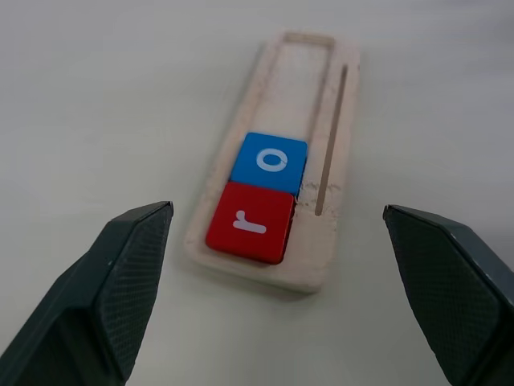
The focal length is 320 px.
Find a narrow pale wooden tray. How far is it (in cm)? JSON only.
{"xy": [300, 96], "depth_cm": 18.8}
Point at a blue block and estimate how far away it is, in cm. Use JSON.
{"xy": [270, 161], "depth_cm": 15.1}
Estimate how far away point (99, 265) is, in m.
0.06
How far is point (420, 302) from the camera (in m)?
0.08
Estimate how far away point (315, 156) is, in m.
0.16
